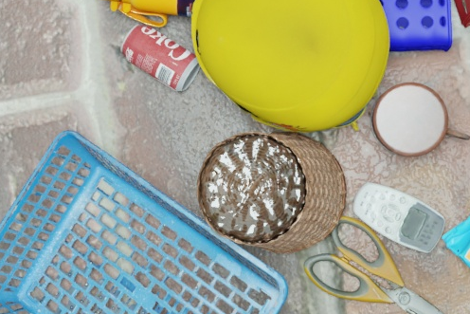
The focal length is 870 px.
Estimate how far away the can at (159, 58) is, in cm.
112.8
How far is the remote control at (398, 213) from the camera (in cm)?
108.5
